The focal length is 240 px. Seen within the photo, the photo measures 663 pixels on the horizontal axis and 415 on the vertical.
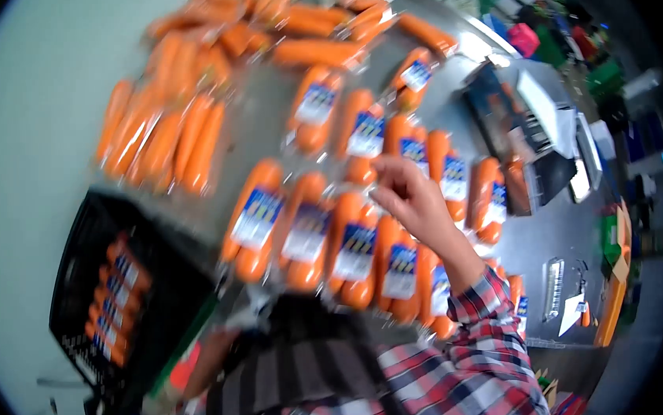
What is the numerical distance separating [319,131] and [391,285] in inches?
12.84

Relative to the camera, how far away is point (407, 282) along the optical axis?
0.42 metres

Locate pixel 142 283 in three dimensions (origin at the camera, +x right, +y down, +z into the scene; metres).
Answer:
(-0.527, 0.217, 0.501)

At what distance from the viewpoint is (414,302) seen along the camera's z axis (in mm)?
413

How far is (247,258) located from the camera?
38.5cm

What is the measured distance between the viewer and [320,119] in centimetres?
46.4

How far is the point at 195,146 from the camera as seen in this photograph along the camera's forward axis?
43.7 cm

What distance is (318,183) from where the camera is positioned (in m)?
0.46

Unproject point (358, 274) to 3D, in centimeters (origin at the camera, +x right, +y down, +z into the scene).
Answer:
(4.9, 11.8, 41.2)

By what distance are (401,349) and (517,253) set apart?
0.55 meters

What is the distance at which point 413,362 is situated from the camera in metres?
0.20

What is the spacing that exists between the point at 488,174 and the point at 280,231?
20.52 inches

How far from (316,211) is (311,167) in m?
0.10

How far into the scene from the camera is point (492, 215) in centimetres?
49.5

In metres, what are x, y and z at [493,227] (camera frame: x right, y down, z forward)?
(0.393, 0.051, 0.493)

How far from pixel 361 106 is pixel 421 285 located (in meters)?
0.39

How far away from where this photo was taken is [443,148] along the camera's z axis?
505 millimetres

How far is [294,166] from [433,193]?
11.81 inches
